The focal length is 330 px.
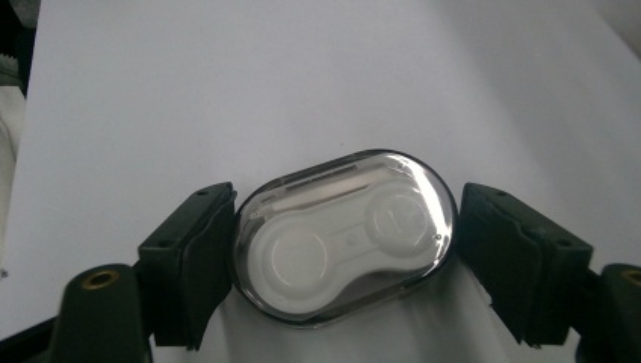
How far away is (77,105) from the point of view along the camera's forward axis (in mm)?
133

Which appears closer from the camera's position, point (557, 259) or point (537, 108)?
point (557, 259)

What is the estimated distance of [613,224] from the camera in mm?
106

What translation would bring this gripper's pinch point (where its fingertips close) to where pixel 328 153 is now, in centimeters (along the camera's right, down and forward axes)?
(-0.6, -1.9, 0.7)

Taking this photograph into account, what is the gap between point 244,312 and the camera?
0.098 metres

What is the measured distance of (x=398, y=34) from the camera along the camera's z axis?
0.474 ft

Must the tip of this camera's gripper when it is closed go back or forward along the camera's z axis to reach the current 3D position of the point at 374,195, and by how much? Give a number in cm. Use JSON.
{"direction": "back", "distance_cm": 1.9}

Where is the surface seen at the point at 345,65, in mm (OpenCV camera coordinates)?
(11, -49, 137)

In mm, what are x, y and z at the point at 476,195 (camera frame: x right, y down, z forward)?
(40, 3, 83)

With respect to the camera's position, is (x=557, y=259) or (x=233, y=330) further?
(x=233, y=330)

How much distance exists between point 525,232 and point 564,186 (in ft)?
0.201

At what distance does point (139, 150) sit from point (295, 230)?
0.241 ft

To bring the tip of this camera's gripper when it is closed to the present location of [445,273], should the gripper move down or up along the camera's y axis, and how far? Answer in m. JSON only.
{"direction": "down", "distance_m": 0.020}

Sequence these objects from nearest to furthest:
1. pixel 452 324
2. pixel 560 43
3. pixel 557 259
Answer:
pixel 557 259 < pixel 452 324 < pixel 560 43

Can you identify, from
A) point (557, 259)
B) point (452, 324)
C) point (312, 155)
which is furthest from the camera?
point (312, 155)

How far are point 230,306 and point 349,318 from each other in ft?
0.118

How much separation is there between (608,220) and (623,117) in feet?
0.148

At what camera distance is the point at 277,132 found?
12.4 cm

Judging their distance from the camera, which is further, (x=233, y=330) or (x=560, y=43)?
(x=560, y=43)

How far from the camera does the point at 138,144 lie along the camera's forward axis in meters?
0.124

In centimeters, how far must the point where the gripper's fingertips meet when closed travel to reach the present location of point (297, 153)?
2.7

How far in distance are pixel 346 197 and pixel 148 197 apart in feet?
0.232

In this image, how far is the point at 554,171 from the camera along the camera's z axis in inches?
4.50

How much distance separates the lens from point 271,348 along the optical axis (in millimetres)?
94

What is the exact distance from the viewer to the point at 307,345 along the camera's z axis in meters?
0.094

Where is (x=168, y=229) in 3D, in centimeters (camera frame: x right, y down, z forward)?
(-3.2, 1.0, 7.0)

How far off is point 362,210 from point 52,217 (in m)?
0.106
